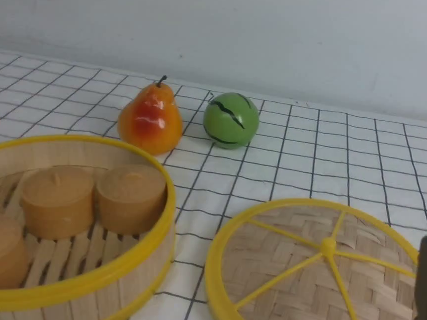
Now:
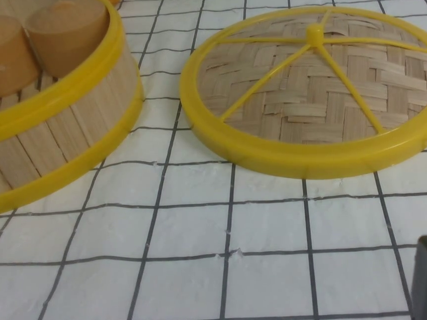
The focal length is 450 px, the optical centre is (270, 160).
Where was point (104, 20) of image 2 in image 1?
[162, 196]
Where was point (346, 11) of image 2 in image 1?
[357, 214]
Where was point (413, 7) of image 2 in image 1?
[414, 219]
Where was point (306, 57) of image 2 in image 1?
[317, 264]
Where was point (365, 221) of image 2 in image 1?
out of view
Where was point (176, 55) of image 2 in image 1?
[208, 218]
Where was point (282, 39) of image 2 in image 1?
[300, 238]
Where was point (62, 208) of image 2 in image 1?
out of view
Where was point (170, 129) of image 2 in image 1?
[188, 299]
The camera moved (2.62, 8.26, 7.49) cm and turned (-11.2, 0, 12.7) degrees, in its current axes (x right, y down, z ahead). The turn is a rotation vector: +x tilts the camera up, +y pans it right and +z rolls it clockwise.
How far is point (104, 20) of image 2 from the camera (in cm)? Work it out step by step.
Same point in image 1: (162, 196)
Lens distortion: small
With the camera's turn undone = (162, 196) rotated by (11.2, 0, -12.7) degrees = (163, 131)
Shift in y = 131 - 20 = 111 px
Pixels from centre = 131 - 160 = -29 px
Depth = (focal length · move down - pixels from centre · move ahead) / shift = (450 · 8.26 - (-29) · 7.49) / 111 = (3717 - (-217.21)) / 111 = 3934.21 / 111 = 35.4 cm
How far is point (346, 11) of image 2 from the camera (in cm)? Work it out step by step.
Same point in image 1: (357, 214)
Lens distortion: small
With the camera's turn undone = (357, 214) rotated by (11.2, 0, -12.7) degrees = (357, 106)
Shift in y = 106 - 11 = 95 px
Pixels from centre = 106 - 160 = -54 px
Depth = (focal length · move down - pixels from centre · move ahead) / shift = (450 · 8.26 - (-54) · 7.49) / 95 = (3717 - (-404.46)) / 95 = 4121.46 / 95 = 43.4 cm
